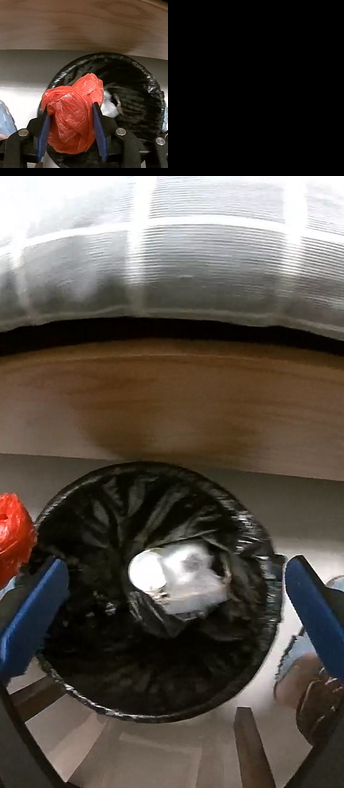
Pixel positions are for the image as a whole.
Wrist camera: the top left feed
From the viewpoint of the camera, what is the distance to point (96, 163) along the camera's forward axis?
28.8 centimetres

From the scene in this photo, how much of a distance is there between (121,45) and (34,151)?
23.0cm

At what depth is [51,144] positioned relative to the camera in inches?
4.39

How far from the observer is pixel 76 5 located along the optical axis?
0.13 metres

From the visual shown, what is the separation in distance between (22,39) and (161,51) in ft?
0.95

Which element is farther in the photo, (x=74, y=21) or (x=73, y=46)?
(x=73, y=46)

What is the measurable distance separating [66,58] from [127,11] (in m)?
0.40

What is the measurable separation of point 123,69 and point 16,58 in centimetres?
41.3

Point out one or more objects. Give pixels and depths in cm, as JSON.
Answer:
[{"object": "crumpled red plastic bag", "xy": [72, 113], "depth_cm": 10.4}, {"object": "black liner", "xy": [144, 85], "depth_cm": 29.7}]

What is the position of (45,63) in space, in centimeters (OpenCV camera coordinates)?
(-14.9, -7.9, 50.6)

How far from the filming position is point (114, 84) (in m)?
0.37

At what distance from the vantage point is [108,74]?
0.34 metres

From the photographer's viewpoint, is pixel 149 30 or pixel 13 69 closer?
pixel 149 30

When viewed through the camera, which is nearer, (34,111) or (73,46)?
(73,46)

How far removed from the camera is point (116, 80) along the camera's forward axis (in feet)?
1.15

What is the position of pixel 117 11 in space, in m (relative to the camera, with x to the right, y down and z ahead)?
(0.042, -0.085, 0.142)

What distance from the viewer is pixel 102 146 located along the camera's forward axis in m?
0.08

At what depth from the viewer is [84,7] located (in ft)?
0.45
